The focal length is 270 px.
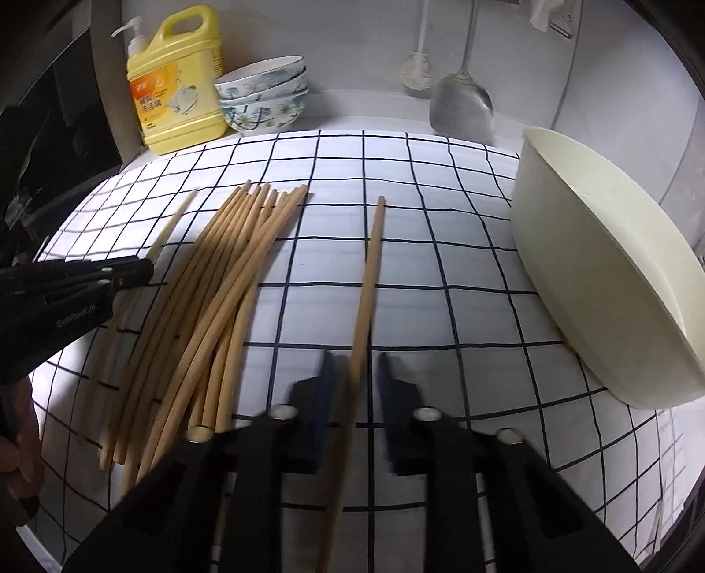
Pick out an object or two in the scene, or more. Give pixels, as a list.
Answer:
- cream oval container [608, 273]

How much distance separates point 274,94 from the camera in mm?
229

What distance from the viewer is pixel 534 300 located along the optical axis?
0.155 m

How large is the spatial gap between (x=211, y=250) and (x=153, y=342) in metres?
0.074

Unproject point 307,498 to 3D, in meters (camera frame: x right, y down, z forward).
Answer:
(-0.019, 0.084, 0.091)

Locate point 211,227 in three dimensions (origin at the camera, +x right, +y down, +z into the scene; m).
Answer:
(-0.108, -0.055, 0.180)

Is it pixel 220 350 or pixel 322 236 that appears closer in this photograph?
pixel 220 350

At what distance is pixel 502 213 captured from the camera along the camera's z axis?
0.207 metres

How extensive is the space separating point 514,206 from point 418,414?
0.182 metres

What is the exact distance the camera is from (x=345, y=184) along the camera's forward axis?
0.708ft

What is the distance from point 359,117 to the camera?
340 mm

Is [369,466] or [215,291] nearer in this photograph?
[369,466]

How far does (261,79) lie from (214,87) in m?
0.093

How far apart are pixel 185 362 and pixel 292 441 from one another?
0.087 m

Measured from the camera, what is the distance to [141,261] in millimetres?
142

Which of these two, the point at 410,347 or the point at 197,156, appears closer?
the point at 410,347

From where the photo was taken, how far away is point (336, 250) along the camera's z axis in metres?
0.171

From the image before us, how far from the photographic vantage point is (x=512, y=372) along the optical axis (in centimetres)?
12.7
